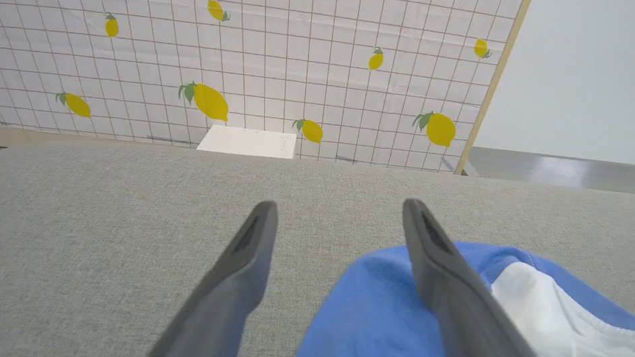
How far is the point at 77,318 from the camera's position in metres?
0.18

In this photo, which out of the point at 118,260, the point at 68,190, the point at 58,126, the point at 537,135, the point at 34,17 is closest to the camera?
the point at 118,260

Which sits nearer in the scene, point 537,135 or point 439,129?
point 439,129

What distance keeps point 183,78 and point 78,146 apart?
0.49 metres

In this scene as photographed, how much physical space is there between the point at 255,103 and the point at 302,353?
2.394ft

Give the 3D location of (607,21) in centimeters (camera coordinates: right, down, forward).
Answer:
(81.2, -44.4, 87.4)

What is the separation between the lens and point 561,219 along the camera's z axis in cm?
31.1

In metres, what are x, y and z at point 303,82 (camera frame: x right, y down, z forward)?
(-0.034, -0.233, 0.796)

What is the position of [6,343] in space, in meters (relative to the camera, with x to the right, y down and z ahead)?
(-0.165, 0.088, 0.167)

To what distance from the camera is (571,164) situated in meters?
1.15

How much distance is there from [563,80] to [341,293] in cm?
112.5

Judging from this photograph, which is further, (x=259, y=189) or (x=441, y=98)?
(x=441, y=98)

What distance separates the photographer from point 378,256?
0.22 meters

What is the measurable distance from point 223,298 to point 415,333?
0.15 metres

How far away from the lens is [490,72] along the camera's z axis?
2.531 feet

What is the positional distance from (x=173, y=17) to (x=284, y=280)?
71.8 centimetres

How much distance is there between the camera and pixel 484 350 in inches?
2.37

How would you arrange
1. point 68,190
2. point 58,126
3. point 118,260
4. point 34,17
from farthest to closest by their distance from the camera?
1. point 58,126
2. point 34,17
3. point 68,190
4. point 118,260

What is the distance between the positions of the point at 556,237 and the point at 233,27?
2.343ft

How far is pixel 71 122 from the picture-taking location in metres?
0.86

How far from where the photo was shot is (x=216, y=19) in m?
0.72

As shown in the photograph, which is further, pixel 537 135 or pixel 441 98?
pixel 537 135

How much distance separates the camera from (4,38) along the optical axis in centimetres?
74.5
